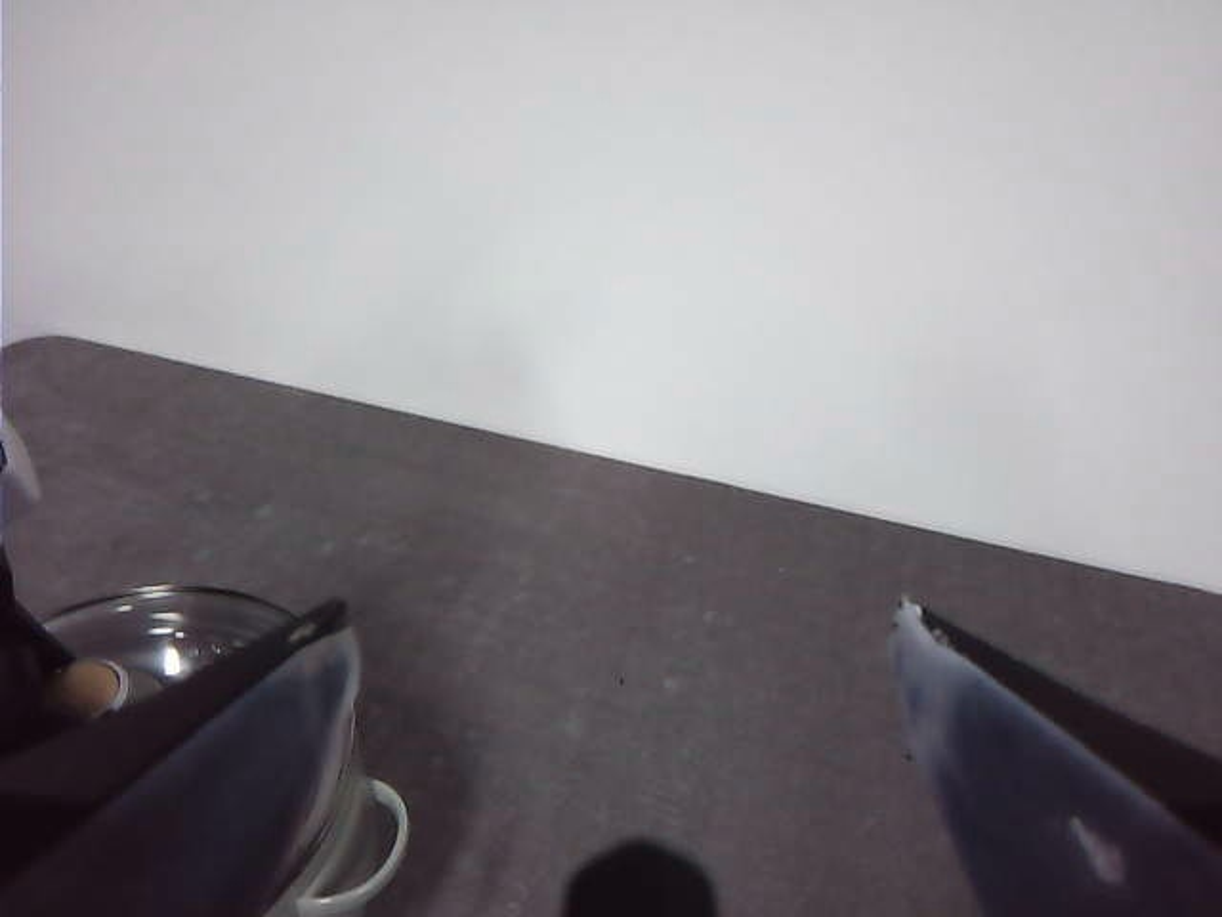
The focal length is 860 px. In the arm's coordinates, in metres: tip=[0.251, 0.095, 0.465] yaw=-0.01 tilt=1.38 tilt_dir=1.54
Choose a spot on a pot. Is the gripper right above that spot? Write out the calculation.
Pot: pixel (365, 841)
Going straight down, the gripper lands: below the image
Error right in the image ≈ -0.091 m
Error up in the image ≈ 0.174 m
Image right, in the arm's axes = (cos(yaw), sin(yaw)) = (cos(-0.01), sin(-0.01)) = (1.000, -0.010)
Image up, in the arm's axes = (-sin(yaw), cos(yaw)) = (0.010, 1.000)
Move = error right * image right + error up * image up = -0.091 * (1.000, -0.010) + 0.174 * (0.010, 1.000) = (-0.089, 0.175) m
New position = tip + move = (0.251, 0.095) + (-0.089, 0.175) = (0.162, 0.270) m
Distance to move = sqrt((-0.089)^2 + 0.175^2) = 0.196 m
Lined up (within 0.02 m)? 0.196 >= 0.02, so no
